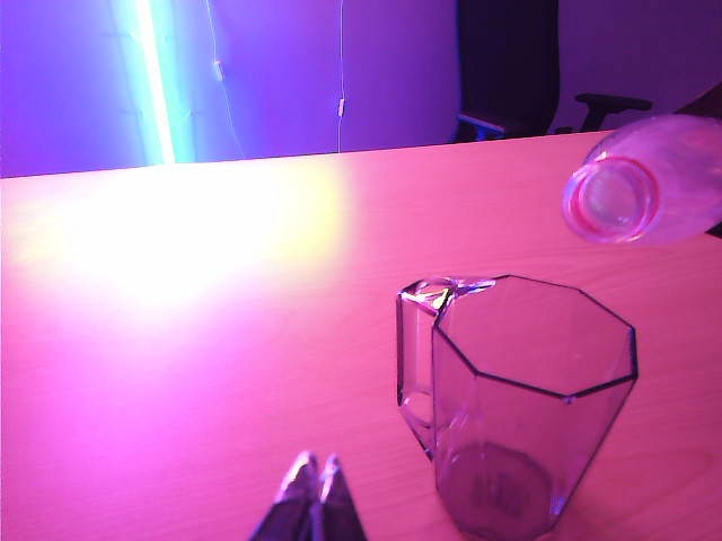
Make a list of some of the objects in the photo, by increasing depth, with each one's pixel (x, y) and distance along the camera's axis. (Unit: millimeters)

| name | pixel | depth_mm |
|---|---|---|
| clear glass mug | [511, 386] | 177 |
| neon tube light | [148, 41] | 1607 |
| black office chair | [509, 52] | 1630 |

